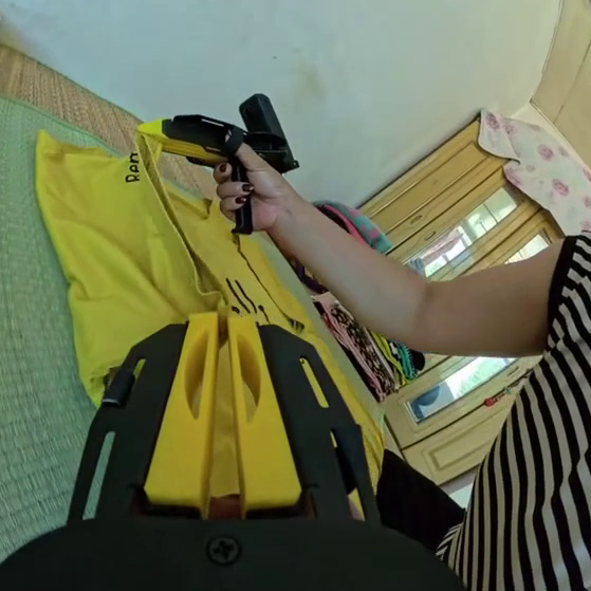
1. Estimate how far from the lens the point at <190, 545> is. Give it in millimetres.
The point at <190, 545> sits about 40 millimeters away.
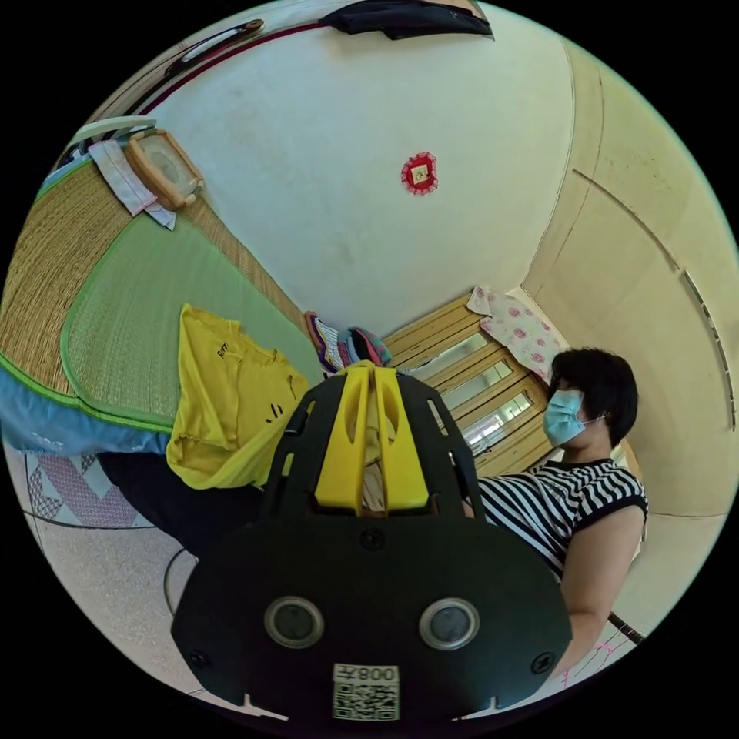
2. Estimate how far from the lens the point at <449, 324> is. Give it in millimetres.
The point at <449, 324> sits about 3081 millimeters away.
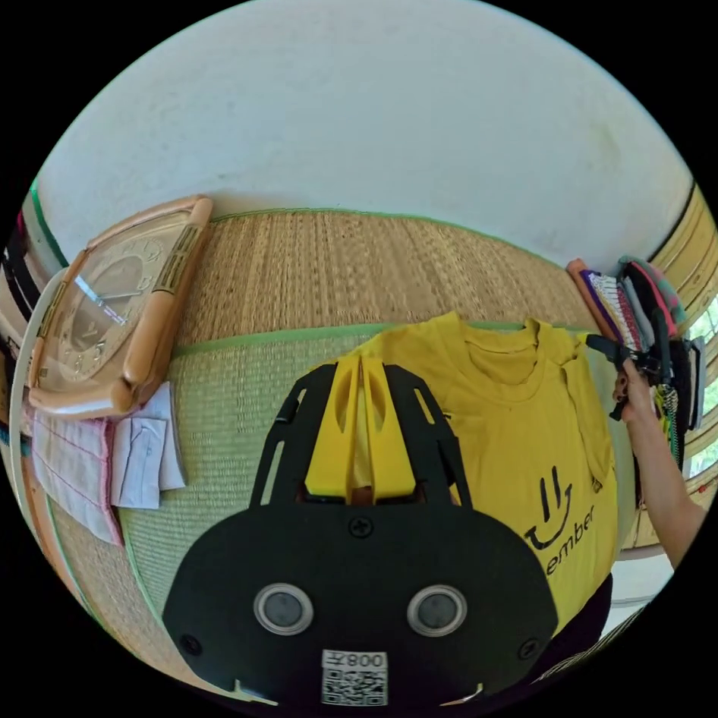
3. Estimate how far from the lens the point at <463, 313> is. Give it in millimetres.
The point at <463, 313> sits about 433 millimeters away.
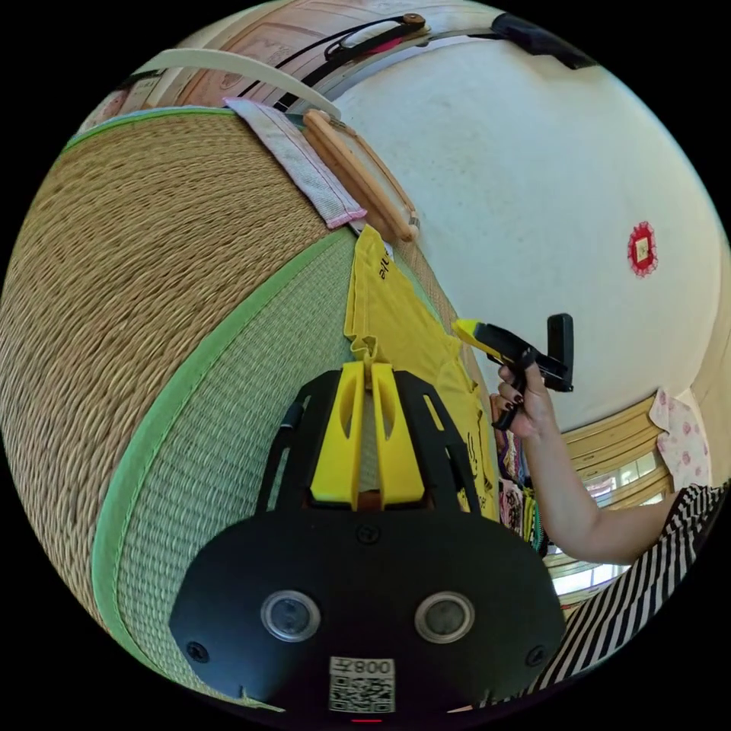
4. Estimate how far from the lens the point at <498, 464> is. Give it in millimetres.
The point at <498, 464> sits about 1278 millimeters away.
